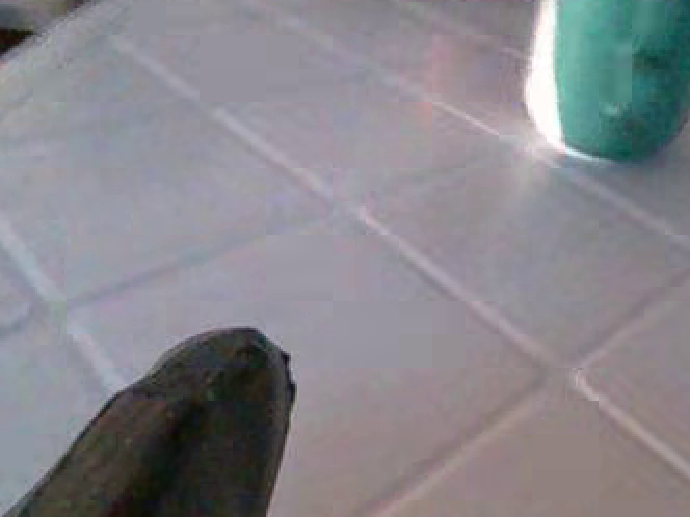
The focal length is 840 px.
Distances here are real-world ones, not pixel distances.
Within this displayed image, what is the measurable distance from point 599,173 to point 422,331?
15.3cm

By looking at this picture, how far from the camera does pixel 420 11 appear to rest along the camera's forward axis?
0.545 metres

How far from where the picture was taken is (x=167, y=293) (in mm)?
248

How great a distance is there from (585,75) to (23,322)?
0.232m

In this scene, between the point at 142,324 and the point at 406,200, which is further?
the point at 406,200

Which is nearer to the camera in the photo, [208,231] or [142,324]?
[142,324]

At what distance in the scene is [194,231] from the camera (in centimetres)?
28.0

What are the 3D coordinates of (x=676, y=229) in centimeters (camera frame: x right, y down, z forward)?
(13.0, -1.2, 31.7)

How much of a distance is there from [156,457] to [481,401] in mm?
158

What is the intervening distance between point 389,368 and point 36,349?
3.51 inches

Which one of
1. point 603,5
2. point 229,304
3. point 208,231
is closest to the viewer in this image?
point 229,304

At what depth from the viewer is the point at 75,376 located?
214mm

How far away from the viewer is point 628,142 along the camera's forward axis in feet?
1.158

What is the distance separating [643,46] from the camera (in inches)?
12.83

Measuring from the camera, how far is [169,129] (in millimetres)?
347

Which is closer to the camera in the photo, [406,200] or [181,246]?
[181,246]

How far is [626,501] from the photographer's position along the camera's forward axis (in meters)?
0.191

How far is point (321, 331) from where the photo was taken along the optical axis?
24.0 cm

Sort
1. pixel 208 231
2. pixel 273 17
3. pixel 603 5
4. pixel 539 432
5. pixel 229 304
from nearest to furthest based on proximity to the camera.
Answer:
pixel 539 432 → pixel 229 304 → pixel 208 231 → pixel 603 5 → pixel 273 17

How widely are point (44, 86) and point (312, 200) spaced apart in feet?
0.457

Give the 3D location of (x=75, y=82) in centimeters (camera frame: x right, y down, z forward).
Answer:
(-11.2, -7.4, 38.0)

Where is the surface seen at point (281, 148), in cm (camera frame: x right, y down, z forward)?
(-2.4, -4.3, 34.3)

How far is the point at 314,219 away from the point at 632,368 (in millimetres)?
120
